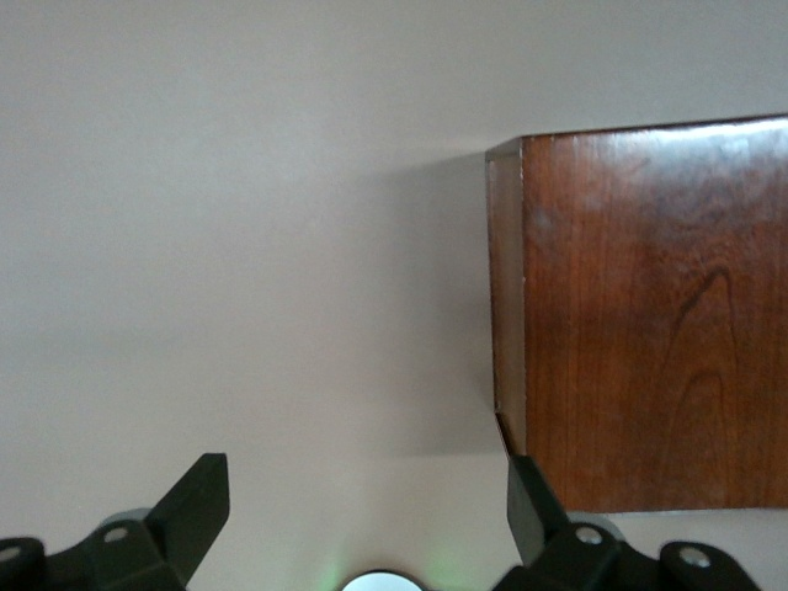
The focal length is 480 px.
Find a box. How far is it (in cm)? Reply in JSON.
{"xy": [653, 307], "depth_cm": 39.2}
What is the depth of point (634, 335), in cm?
39.8
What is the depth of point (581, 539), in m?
0.10
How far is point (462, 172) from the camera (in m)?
0.58
